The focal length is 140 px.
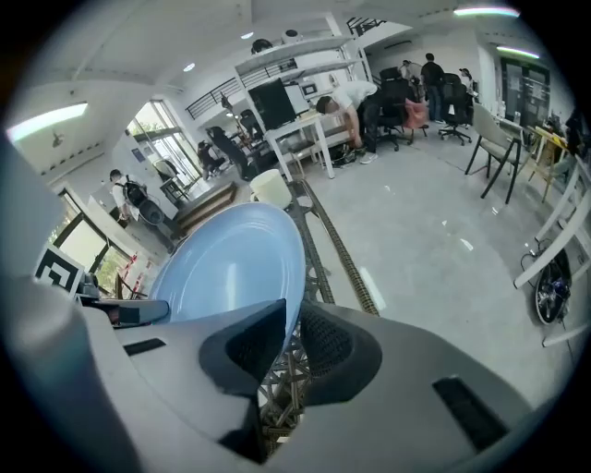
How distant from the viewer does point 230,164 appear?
3.629 m

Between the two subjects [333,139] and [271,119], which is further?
[333,139]

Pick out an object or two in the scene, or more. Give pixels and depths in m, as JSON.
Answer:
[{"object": "larger plate", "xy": [231, 269], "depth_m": 0.167}, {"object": "cream cup", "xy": [271, 187], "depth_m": 0.326}]

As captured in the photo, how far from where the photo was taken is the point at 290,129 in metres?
1.188

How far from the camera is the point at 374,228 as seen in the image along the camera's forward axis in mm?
1005

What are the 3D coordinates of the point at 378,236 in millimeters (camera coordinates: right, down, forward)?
(615, 14, 956)

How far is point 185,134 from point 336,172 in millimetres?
7338

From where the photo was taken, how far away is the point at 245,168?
1607mm

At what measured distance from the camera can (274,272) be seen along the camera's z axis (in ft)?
0.472

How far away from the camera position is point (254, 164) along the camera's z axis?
1492 mm

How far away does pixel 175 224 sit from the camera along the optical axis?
2574 millimetres

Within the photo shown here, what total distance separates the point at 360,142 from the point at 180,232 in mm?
3666

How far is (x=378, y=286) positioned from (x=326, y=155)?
4.603ft

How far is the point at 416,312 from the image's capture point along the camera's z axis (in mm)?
572

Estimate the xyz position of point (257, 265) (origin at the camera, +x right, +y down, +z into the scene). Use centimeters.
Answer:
(-4.4, 3.6, 15.5)

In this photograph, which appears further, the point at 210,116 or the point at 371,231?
the point at 210,116

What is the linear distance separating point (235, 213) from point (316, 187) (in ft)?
5.149

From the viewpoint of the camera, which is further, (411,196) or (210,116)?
(210,116)
